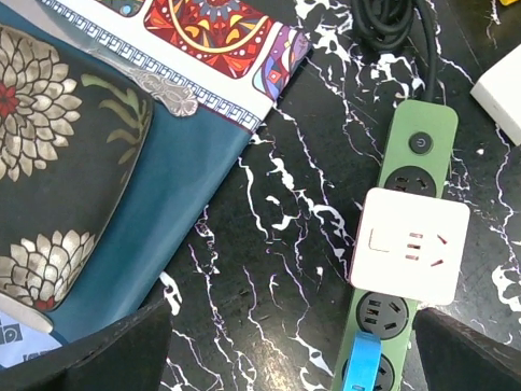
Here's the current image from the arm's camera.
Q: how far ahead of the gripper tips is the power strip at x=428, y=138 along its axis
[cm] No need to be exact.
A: 18 centimeters
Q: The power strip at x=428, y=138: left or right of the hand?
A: Right
